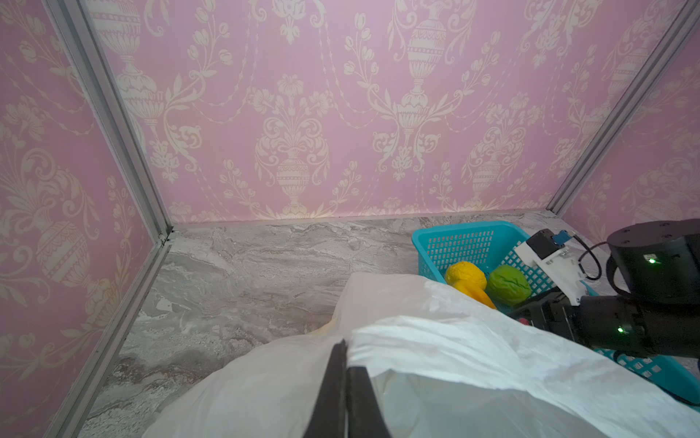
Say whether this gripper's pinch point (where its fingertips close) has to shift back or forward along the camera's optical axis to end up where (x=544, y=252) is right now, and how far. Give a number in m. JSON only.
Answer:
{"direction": "forward", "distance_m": 0.242}

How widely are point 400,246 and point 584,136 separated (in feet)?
2.07

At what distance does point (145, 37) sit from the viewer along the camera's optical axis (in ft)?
1.38

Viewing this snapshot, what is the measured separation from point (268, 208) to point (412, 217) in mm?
408

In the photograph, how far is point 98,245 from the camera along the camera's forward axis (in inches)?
17.22

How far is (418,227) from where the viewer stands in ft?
2.25

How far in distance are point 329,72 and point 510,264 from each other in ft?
1.79

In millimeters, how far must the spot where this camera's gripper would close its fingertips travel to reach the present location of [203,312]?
440

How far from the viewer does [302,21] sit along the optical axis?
1.469 feet

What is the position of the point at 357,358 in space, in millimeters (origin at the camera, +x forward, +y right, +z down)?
(95, 4, 52)

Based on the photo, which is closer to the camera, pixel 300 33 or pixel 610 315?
pixel 610 315

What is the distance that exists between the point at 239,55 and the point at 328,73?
0.17 metres

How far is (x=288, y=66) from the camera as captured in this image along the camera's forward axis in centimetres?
48.2

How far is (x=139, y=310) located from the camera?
428 mm

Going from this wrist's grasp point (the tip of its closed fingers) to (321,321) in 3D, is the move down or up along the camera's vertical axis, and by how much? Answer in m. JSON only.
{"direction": "down", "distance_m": 0.128}

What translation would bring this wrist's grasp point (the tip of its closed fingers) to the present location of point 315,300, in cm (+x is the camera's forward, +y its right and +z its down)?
(38.1, -6.1, 10.3)

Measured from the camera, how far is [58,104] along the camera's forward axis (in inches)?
14.48

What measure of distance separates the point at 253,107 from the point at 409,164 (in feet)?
1.31

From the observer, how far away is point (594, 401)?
0.12m

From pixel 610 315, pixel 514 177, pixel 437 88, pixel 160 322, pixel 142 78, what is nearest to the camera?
pixel 610 315

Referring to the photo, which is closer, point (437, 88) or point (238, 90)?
point (238, 90)

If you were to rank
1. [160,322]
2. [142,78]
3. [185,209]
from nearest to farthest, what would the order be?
[160,322]
[142,78]
[185,209]

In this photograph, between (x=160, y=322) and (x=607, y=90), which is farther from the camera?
(x=607, y=90)

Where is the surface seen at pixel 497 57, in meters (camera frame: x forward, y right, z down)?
(0.543, 0.332, -0.326)

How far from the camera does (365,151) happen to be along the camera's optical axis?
2.009 feet

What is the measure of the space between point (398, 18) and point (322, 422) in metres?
0.58

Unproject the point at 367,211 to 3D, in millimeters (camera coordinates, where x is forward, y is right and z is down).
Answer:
(717, 58, -9)
